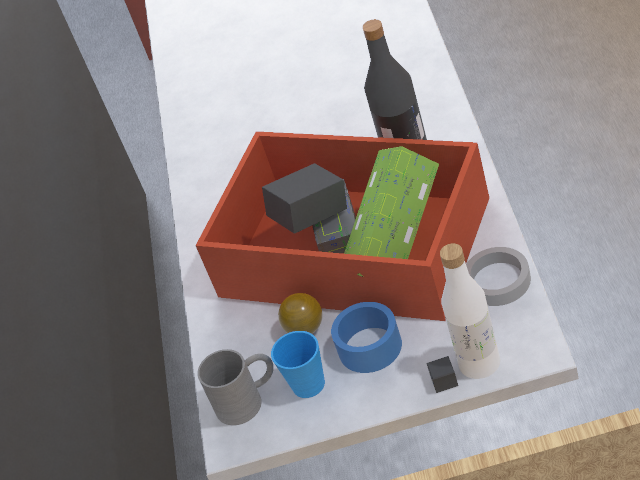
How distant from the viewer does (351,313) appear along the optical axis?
2029 millimetres

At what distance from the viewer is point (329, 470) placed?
10.033 ft

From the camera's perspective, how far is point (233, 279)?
213.3 centimetres

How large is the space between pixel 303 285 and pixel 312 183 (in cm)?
15.7

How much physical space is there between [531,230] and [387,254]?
4.758 ft

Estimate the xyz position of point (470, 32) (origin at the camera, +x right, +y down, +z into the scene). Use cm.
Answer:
(44.3, -61.1, 404.3)

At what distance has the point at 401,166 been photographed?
2050mm

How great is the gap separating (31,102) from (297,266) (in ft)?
3.28

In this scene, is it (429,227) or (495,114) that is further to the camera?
(495,114)

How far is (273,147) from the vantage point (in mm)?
2260

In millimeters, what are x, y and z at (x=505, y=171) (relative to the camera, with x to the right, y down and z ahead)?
(485, -179, 3593)

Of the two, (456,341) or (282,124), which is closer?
(456,341)

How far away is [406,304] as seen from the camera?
2.03m

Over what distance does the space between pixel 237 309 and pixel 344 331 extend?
20.6 cm

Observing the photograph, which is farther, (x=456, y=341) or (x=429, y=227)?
(x=429, y=227)

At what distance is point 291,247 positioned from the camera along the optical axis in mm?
2218

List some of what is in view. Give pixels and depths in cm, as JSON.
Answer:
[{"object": "bottle", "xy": [390, 90], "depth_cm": 212.4}, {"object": "block", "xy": [442, 374], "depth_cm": 192.0}]

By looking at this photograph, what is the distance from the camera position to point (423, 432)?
306.8 cm
